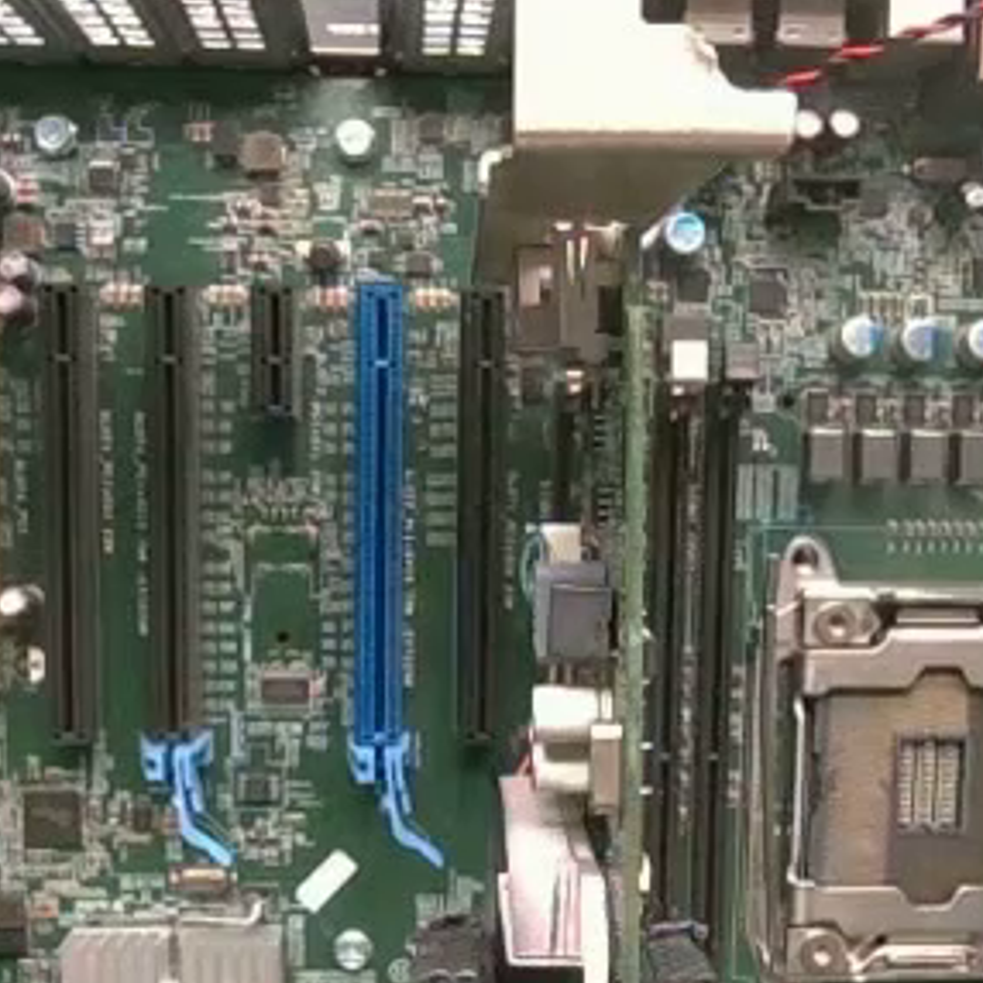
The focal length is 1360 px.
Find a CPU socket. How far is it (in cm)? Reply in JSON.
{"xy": [933, 771], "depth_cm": 28.4}
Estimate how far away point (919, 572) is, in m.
0.28
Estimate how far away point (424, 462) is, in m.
0.27
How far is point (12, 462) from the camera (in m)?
0.27
